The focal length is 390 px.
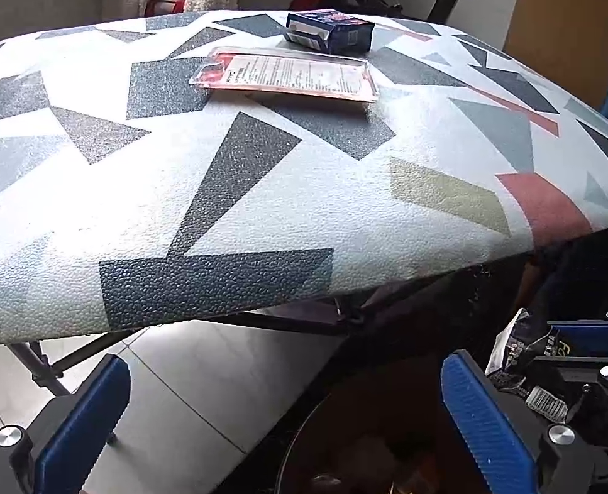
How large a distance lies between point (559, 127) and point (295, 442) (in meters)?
0.447

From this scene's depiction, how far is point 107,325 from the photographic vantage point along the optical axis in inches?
6.43

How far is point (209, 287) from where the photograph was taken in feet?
0.591

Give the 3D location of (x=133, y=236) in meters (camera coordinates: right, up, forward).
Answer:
(-0.090, 0.005, 0.191)

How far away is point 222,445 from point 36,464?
0.581m

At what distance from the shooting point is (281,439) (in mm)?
584

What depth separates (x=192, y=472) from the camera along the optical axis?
20.53 inches

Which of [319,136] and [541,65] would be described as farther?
[541,65]

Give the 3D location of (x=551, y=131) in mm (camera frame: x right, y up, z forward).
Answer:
(288, 132, 366)

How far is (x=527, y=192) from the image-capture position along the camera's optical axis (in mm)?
267

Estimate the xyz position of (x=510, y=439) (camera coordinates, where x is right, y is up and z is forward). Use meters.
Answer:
(0.048, -0.044, 0.071)

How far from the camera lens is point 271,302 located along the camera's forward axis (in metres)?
0.185

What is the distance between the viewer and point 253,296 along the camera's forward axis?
184 millimetres

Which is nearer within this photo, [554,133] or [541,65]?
[554,133]

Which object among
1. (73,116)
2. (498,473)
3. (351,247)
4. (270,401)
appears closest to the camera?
(498,473)

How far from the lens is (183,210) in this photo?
0.682 feet

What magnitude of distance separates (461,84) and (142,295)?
0.426 m

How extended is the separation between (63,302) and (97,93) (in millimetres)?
241

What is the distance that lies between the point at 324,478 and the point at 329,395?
0.137 m

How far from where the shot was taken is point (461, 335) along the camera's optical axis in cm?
76.7

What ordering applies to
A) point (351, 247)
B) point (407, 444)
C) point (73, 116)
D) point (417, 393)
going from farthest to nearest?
point (407, 444), point (417, 393), point (73, 116), point (351, 247)

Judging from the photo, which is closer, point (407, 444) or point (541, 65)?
point (407, 444)

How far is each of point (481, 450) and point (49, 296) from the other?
0.190 m
